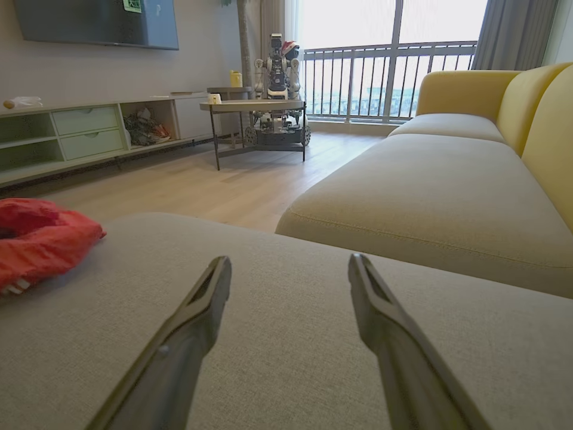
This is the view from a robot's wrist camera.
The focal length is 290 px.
the surface at column 489, row 103 range from camera: 2.25 m
viewer distance to the surface at column 456, row 329: 0.25 m
the surface at column 308, row 163 depth (from camera): 2.42 m
distance camera to the surface at column 185, row 42: 2.93 m
the surface at column 352, row 118-the surface at column 507, row 396 closer to camera: the surface at column 507, row 396
distance camera to the surface at column 275, row 371: 0.21 m
d(the surface at column 275, row 371, the surface at column 308, row 163): 2.28 m
